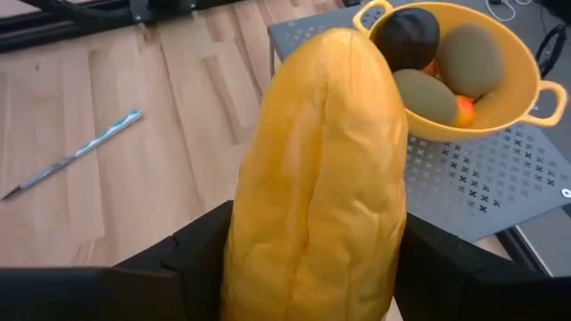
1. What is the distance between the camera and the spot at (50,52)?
About 55.1 cm
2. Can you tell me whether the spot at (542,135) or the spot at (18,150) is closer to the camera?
The spot at (542,135)
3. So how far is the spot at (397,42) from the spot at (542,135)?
About 20.0 cm
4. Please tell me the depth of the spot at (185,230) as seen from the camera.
About 7.7 cm
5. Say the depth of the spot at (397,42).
About 25.9 cm
